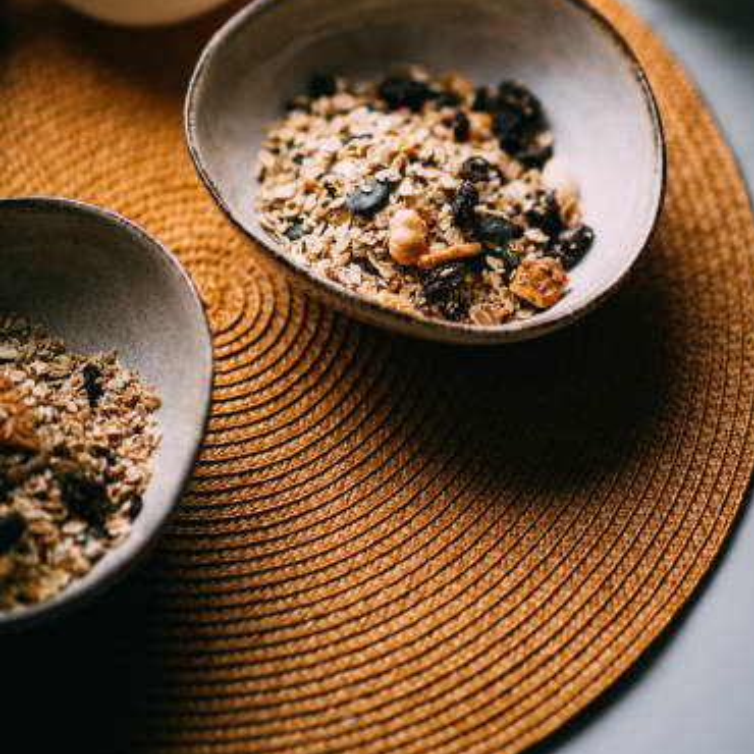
Prompt: Measure the straight-line distance from the speckled bowl rim located at (353,298) to the bowl of granola located at (435,145). Reply in plain English.
Response: The vector from the speckled bowl rim located at (353,298) to the bowl of granola located at (435,145) has a length of 66 mm.

Prompt: Is the speckled bowl rim located at (353,298) or is the ceramic bowl located at (443,41) the farther one from the camera? Reply in plain English.
Response: Between the speckled bowl rim located at (353,298) and the ceramic bowl located at (443,41), the object deeper in the scene is the ceramic bowl.

Prompt: From where this photo was taken, how far away is the bowl of granola located at (435,145)? Reply in plain English.
Response: The range from the camera to the bowl of granola located at (435,145) is 541 mm.

